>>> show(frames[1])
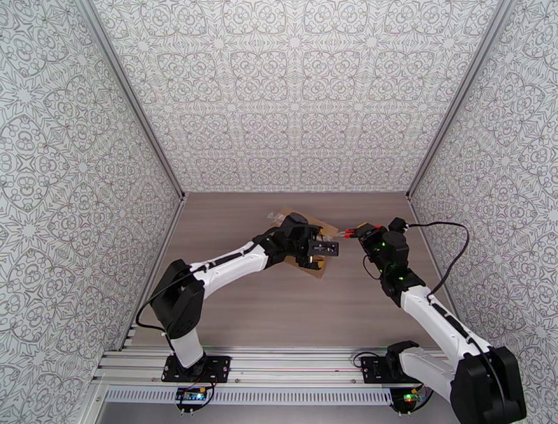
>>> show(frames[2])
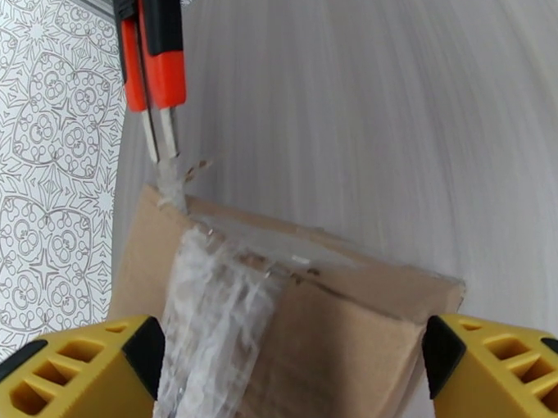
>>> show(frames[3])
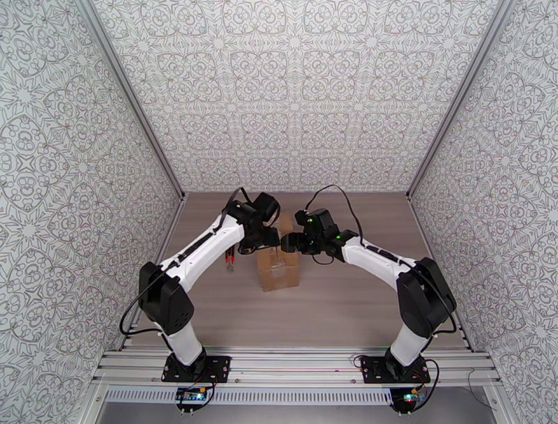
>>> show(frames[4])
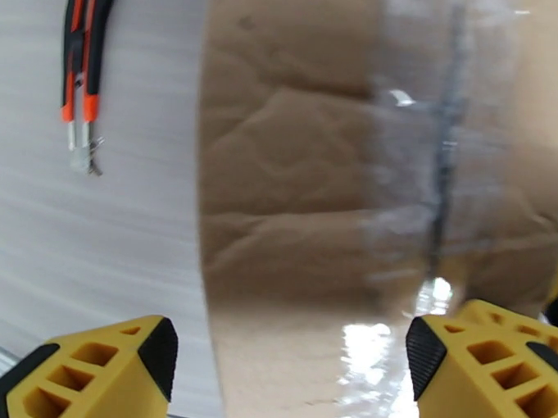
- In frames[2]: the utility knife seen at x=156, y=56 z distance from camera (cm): 10.7
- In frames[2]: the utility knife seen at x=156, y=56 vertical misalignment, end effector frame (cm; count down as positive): -7.0
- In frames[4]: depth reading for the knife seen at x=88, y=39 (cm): 20.7
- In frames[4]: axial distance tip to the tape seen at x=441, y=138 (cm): 2.7
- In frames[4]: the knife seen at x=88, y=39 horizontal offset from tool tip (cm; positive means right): -14.5
